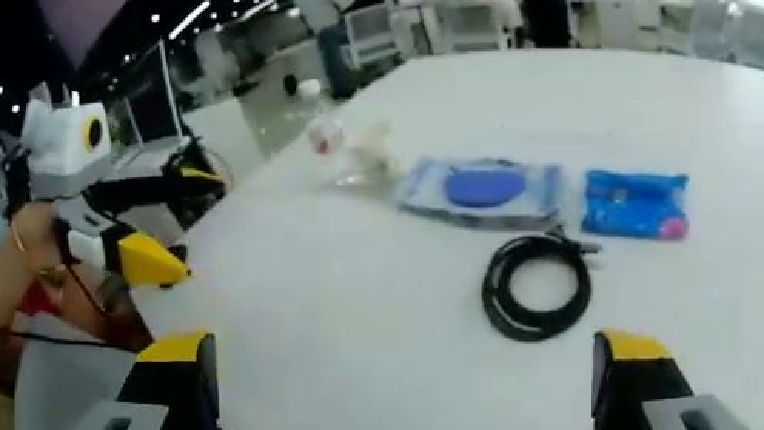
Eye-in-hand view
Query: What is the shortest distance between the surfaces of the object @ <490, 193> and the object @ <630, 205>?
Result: Around 30 millimeters.
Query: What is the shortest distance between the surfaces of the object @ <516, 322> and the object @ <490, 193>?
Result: Around 21 millimeters.
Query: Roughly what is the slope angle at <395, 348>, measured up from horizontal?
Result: Around 0 degrees.
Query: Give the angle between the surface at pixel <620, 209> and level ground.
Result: Around 13 degrees.
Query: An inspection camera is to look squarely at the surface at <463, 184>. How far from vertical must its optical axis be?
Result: Around 2 degrees.
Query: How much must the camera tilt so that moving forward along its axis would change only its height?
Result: Around 55 degrees.
